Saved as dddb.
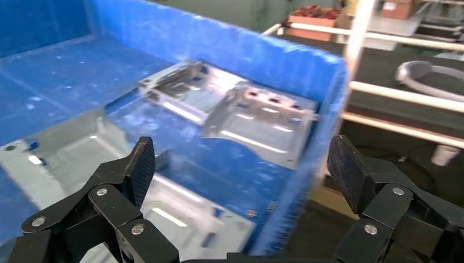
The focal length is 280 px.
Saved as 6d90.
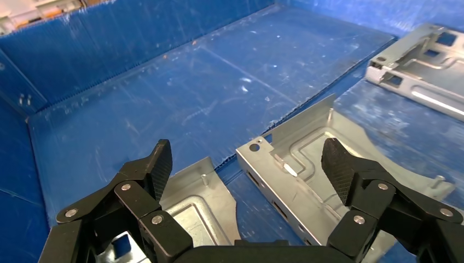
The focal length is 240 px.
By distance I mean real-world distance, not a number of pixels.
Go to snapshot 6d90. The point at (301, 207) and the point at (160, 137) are 17.1 cm apart.
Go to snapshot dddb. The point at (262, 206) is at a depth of 24.6 cm.
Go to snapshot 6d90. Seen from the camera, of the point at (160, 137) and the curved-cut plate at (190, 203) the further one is the point at (160, 137).
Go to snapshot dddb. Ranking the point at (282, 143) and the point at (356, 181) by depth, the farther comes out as the point at (282, 143).
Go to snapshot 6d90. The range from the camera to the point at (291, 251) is 6.8 cm.
